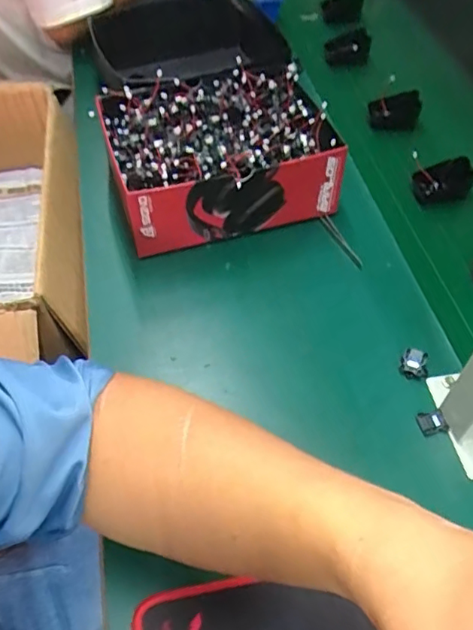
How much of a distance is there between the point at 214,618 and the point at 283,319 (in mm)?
285

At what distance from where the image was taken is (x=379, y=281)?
0.59 m

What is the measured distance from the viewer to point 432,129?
705 mm

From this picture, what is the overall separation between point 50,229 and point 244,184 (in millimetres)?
202

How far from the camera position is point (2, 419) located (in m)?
0.27

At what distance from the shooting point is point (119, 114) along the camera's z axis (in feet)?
2.06

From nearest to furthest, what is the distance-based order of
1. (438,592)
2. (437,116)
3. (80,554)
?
(438,592)
(80,554)
(437,116)

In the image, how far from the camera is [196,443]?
0.30 meters

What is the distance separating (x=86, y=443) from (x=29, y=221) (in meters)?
0.49

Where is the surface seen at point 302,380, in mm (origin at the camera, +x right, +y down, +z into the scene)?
(63, 62, 527)

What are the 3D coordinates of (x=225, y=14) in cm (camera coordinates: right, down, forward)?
(-1.7, -46.2, 86.7)

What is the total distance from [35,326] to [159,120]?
25.5cm

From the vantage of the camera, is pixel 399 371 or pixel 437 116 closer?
pixel 399 371

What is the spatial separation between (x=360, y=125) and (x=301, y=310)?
32.5 cm

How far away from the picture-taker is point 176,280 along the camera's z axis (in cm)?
59.4

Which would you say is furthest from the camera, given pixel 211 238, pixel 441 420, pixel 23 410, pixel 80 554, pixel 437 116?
pixel 437 116

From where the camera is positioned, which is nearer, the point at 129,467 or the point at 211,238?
the point at 129,467

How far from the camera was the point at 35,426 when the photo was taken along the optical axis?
286 millimetres

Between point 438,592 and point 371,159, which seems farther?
point 371,159

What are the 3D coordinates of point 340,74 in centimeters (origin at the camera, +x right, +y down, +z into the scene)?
(15.3, -35.4, 82.8)

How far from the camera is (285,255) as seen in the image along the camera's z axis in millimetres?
616

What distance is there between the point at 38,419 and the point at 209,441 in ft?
0.30

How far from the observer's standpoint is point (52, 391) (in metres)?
0.31
